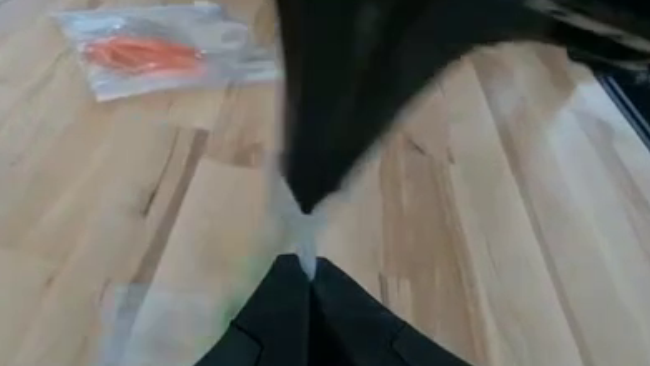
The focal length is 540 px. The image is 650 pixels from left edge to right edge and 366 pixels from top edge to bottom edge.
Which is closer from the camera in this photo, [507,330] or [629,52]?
[629,52]

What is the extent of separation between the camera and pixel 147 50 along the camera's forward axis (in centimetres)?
42.6

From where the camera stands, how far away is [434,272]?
316 millimetres

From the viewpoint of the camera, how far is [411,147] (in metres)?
0.418

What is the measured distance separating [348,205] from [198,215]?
0.315ft

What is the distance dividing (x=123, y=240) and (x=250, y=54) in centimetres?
24.7

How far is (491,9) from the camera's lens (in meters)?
0.142

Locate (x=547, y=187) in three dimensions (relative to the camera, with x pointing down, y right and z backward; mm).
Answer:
(3, 162, -421)

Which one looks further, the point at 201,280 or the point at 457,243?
the point at 457,243

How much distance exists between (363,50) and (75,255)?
189 millimetres

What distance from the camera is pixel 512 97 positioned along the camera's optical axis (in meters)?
0.534

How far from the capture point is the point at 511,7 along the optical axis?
0.144 meters

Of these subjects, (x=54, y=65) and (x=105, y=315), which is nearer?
(x=105, y=315)

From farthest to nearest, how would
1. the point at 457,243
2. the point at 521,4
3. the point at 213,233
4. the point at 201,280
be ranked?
1. the point at 457,243
2. the point at 213,233
3. the point at 201,280
4. the point at 521,4

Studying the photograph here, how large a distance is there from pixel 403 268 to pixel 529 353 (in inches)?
2.94

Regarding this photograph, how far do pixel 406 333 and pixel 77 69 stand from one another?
38.9 cm

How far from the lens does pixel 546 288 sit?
33.0cm

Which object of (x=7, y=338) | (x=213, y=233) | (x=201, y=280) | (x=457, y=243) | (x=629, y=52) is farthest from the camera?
(x=457, y=243)

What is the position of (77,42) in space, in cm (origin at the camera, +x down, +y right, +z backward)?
(-11.5, -20.2, -41.7)

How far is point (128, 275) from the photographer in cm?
25.5

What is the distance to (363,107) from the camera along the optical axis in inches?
5.84

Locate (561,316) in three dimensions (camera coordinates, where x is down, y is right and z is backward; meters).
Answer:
(0.074, 0.129, -0.315)
